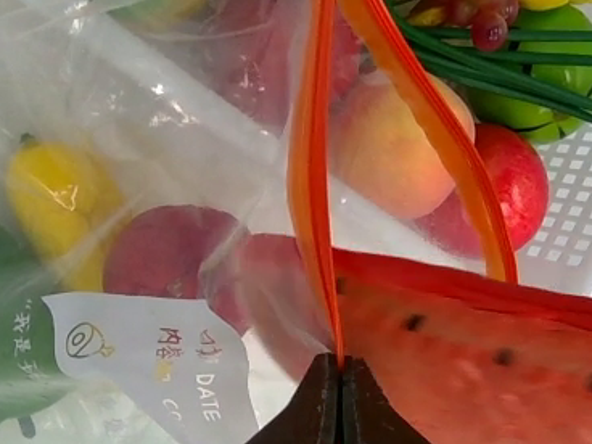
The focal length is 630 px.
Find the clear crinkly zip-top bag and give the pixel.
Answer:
(13, 90)

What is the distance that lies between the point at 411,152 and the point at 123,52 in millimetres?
139

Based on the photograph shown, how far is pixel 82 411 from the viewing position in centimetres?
32.0

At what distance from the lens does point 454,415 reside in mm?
133

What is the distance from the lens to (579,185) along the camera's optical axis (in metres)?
0.375

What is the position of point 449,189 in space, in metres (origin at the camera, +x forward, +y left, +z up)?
(0.324, -0.080, 0.017)

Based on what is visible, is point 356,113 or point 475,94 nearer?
point 356,113

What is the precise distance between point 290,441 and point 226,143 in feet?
0.577

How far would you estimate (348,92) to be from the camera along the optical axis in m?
0.319

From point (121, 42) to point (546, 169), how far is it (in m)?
0.277

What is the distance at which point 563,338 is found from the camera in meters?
0.126

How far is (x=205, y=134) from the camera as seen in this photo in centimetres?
25.0

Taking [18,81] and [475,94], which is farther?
[475,94]

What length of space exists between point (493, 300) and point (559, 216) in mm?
268

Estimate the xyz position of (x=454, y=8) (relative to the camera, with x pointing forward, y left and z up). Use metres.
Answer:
(0.322, -0.080, 0.107)

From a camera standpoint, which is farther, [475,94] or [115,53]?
[475,94]

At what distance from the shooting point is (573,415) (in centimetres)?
12.5

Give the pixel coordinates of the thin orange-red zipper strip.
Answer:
(309,139)

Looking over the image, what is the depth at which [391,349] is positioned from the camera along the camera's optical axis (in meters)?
0.136
